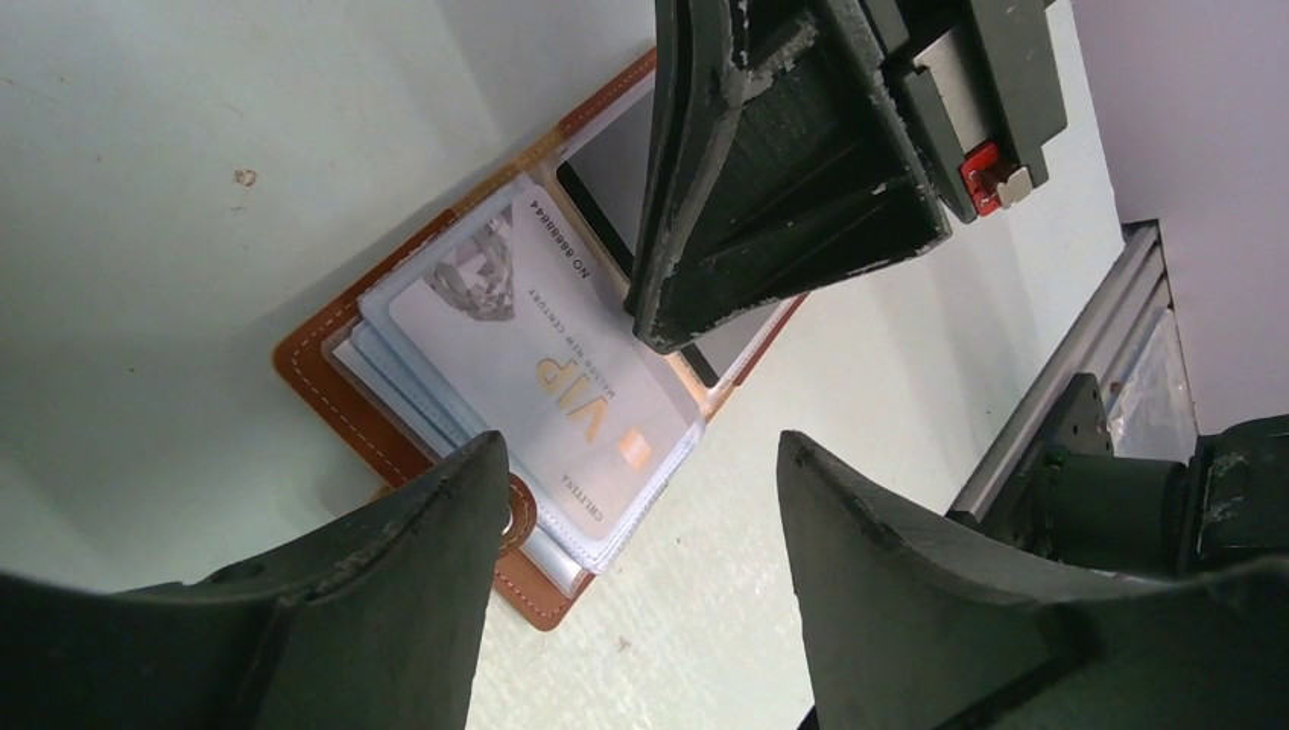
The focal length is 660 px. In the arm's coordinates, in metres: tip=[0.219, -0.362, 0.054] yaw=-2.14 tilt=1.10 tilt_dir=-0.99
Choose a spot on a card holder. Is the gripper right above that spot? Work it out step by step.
Card holder: pixel (329, 364)
Going straight down, the gripper lands at: (564, 440)
Offset right in the picture ≈ -0.058 m
Offset up in the picture ≈ 0.019 m
Picture right, in the arm's axes = (cos(yaw), sin(yaw)) = (cos(-2.14), sin(-2.14)) = (-0.539, -0.842)
Picture up, in the arm's axes = (-sin(yaw), cos(yaw)) = (0.842, -0.539)
Move = offset right × picture right + offset up × picture up = -0.058 × (-0.539, -0.842) + 0.019 × (0.842, -0.539) = (0.047, 0.039) m
New position = tip + move = (0.219, -0.362) + (0.047, 0.039) = (0.266, -0.323) m
Distance to move = √(0.047² + 0.039²) = 0.061 m
Lined up (within 0.02 m)? 0.061 ≥ 0.02, so no
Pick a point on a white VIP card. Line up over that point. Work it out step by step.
White VIP card: pixel (508, 315)
Going straight down, the gripper lands at: (564, 440)
Offset right in the picture ≈ -0.017 m
Offset up in the picture ≈ 0.032 m
Picture right, in the arm's axes = (cos(yaw), sin(yaw)) = (cos(-2.14), sin(-2.14)) = (-0.539, -0.842)
Picture up, in the arm's axes = (-sin(yaw), cos(yaw)) = (0.842, -0.539)
Move = offset right × picture right + offset up × picture up = -0.017 × (-0.539, -0.842) + 0.032 × (0.842, -0.539) = (0.036, -0.003) m
New position = tip + move = (0.219, -0.362) + (0.036, -0.003) = (0.255, -0.365) m
Distance to move = √(0.036² + (-0.003)²) = 0.036 m
Lined up to begin with (within 0.02 m)? 0.036 ≥ 0.02, so no
